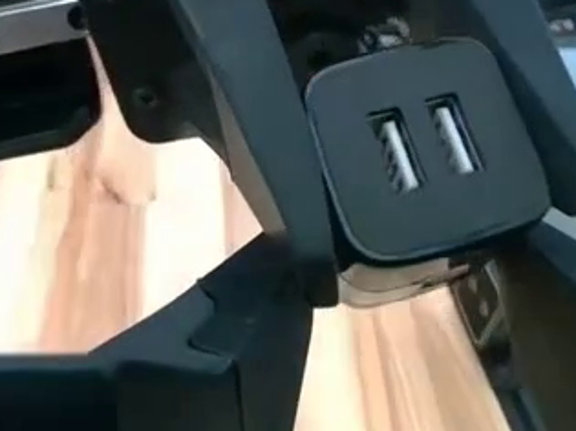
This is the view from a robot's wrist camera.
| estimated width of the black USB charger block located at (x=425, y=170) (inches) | 1.2 |
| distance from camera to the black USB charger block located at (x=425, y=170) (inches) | 3.2 |
